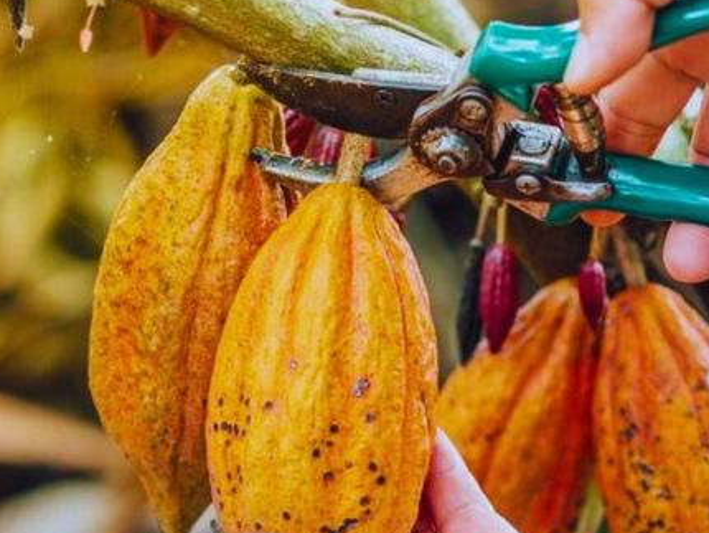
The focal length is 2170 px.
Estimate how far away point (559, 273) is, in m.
0.81
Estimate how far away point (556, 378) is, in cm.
77.0
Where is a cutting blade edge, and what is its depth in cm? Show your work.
Position in the image: (350, 96)
Endpoints: (248, 80), (442, 88)
Apparent size = √((442 − 248)² + (88 − 80)²) = 194 px
True size ≈ 5.7 cm
Depth = focal length × true size ÷ apparent size = 2170 × 5.7 ÷ 194 = 63.8 cm
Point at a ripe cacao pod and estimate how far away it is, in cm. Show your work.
Position in the image: (180, 286)
Endpoints: (160, 530), (226, 68)
Apparent size = √((226 − 160)² + (530 − 68)²) = 467 px
True size ≈ 13.9 cm
Depth = focal length × true size ÷ apparent size = 2170 × 13.9 ÷ 467 = 64.6 cm
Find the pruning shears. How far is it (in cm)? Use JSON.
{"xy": [574, 150], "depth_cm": 64.5}
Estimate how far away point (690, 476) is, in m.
0.72
